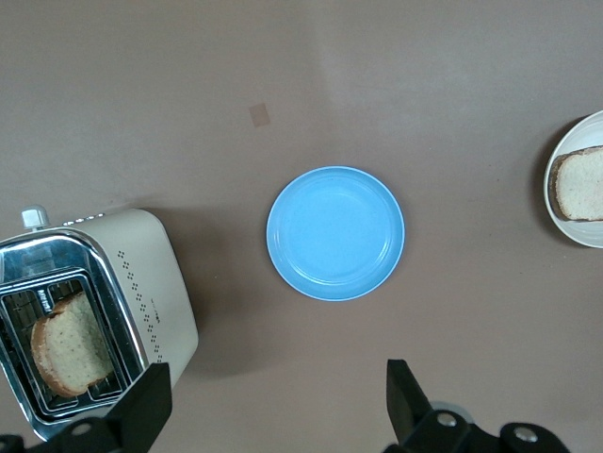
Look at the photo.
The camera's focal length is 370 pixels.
Determine the physical width of the blue plate. I need it in cm.
20.0 cm

From the camera's point of view, which is nearer: the toaster or the blue plate?
the toaster

What's the camera depth reading for the bread slice seen at <72, 359>? I need it in cm.
37.0 cm

